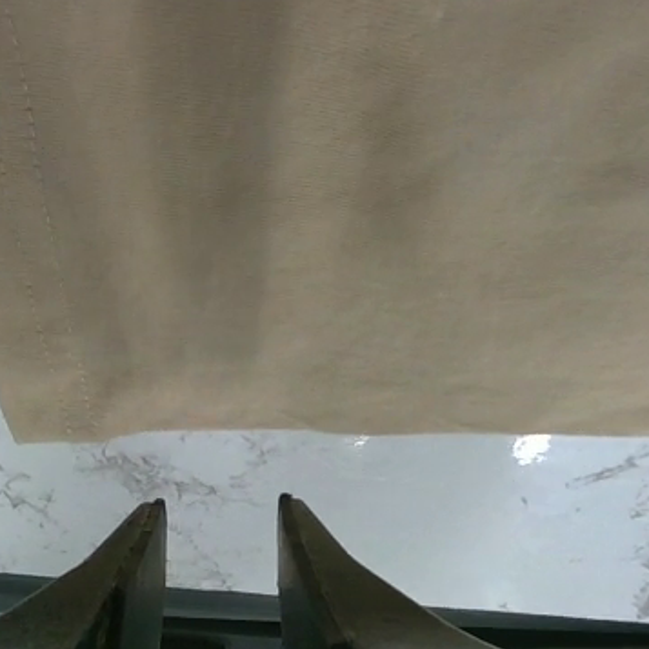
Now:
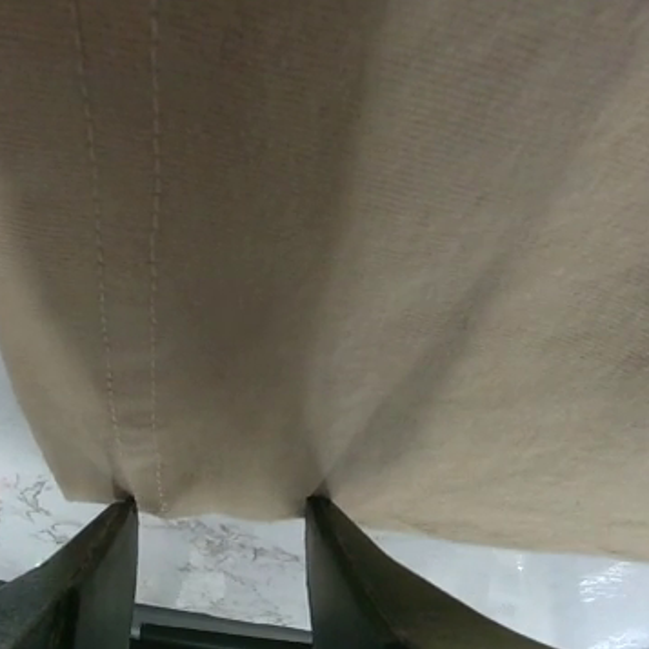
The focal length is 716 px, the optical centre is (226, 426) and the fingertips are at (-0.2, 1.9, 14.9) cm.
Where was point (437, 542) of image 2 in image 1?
[321, 435]
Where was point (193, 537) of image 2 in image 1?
[124, 477]
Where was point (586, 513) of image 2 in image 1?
[425, 381]
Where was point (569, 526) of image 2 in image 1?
[419, 399]
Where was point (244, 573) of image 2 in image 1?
[177, 519]
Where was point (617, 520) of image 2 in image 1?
[452, 386]
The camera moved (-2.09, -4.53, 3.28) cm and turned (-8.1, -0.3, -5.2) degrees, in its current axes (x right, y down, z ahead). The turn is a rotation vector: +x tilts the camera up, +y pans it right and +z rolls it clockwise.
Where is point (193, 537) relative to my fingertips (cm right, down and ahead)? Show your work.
Match in image 1: (124, 477)
Lens distortion: small
With the camera's turn undone = (124, 477) rotated by (8.1, 0.3, 5.2) degrees = (128, 366)
Disparity in y = 366 - 537 = -171 px
Pixels from centre = 366 - 426 = -60 px
Depth = (focal length × move down - pixels from centre × move ahead) / disparity = (716 × (-4.53) - (-60) × 3.28) / (-171) = (-3243.48 - (-196.8)) / (-171) = -3046.68 / (-171) = 17.8 cm
Right of the camera = (x - centre x) × depth / focal length = (193 - 226) × 17.8 / 716 = -0.8 cm
Down from the camera = (y - centre y) × depth / focal length = (537 - 426) × 17.8 / 716 = 2.8 cm
From the fingertips = (right, down, depth) - fingertips = (-0.8, 2.8, 17.8) - (-0.2, 1.9, 14.9) = (-0.6, 0.9, 2.9) cm
Between the fingers? no
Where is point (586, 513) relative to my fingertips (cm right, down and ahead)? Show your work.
Match in image 1: (425, 381)
Lens distortion: small
With the camera's turn undone = (425, 381) rotated by (8.1, 0.3, 5.2) degrees = (441, 297)
Disparity in y = 297 - 513 = -216 px
Pixels from centre = 297 - 426 = -129 px
Depth = (focal length × move down - pixels from centre × move ahead) / disparity = (716 × (-4.53) - (-129) × 3.28) / (-216) = (-3243.48 - (-423.12)) / (-216) = -2820.36 / (-216) = 13.1 cm
Right of the camera = (x - centre x) × depth / focal length = (586 - 226) × 13.1 / 716 = 6.6 cm
Down from the camera = (y - centre y) × depth / focal length = (513 - 426) × 13.1 / 716 = 1.6 cm
From the fingertips = (right, down, depth) - fingertips = (6.6, 1.6, 13.1) - (-0.2, 1.9, 14.9) = (6.8, -0.3, -1.8) cm
Between the fingers? no
